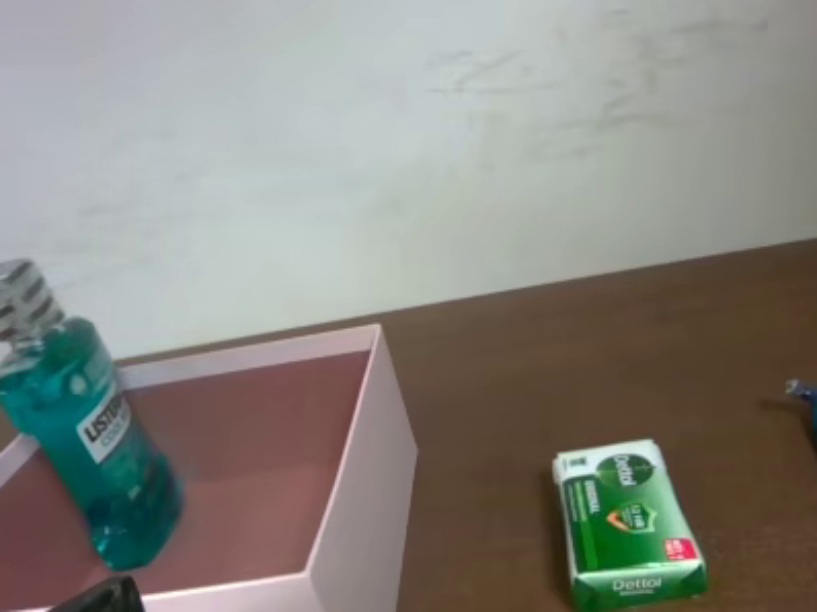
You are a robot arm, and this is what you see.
* **depth at the bottle at (58, 391):** 328 mm.
* **required jaw opening for the green Dettol soap bar at (633, 551):** 52 mm.
* **Distance (the bottle at (58, 391), the green Dettol soap bar at (633, 551)):** 285 mm.
* **estimated depth of the green Dettol soap bar at (633, 551):** 289 mm.
